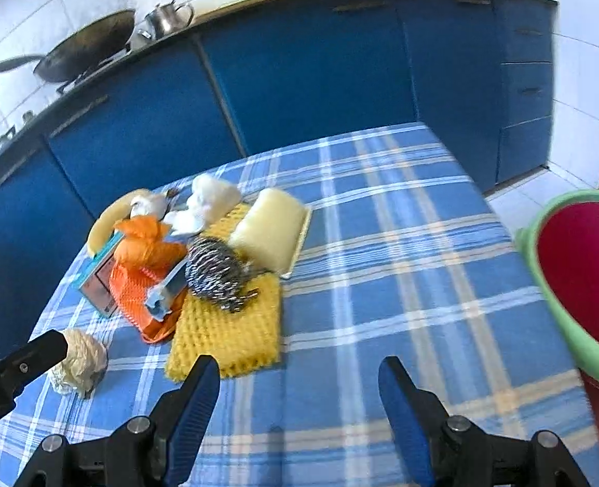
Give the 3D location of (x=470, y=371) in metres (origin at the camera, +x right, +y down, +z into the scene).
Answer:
(0.099, 0.071, 0.153)

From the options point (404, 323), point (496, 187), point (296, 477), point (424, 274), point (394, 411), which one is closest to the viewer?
point (394, 411)

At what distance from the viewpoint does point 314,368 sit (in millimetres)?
185

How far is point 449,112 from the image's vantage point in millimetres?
805

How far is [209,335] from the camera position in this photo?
0.21 metres

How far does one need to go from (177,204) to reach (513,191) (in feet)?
3.99

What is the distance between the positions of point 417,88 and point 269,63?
39.8cm

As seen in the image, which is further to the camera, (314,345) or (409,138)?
(409,138)

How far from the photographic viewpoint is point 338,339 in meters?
0.20

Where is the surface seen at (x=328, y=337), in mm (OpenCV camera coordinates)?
(19, 61, 199)

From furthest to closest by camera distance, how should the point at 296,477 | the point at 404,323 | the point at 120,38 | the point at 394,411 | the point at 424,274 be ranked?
1. the point at 120,38
2. the point at 424,274
3. the point at 404,323
4. the point at 296,477
5. the point at 394,411

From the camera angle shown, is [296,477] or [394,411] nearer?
[394,411]

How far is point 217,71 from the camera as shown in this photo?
0.57 m

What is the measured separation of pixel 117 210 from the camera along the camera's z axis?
1.383ft

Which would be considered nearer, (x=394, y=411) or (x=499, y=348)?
(x=394, y=411)

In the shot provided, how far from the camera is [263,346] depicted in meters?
0.18

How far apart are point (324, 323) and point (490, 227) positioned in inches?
6.26

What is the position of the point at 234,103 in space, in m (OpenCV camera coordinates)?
(-0.137, -0.300, 0.624)

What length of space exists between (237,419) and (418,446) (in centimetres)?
13.5

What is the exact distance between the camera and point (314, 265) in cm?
25.3

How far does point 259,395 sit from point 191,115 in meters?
0.60

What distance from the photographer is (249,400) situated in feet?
0.58

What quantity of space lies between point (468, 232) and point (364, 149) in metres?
0.20
